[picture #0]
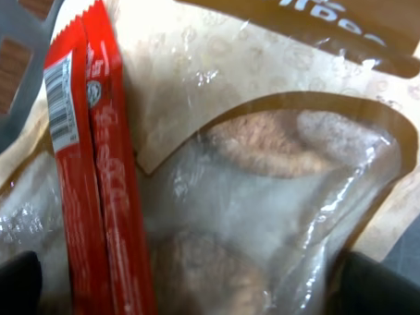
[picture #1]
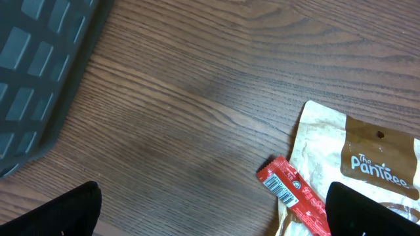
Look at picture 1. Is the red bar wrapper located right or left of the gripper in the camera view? Right
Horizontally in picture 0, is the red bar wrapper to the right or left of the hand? Left
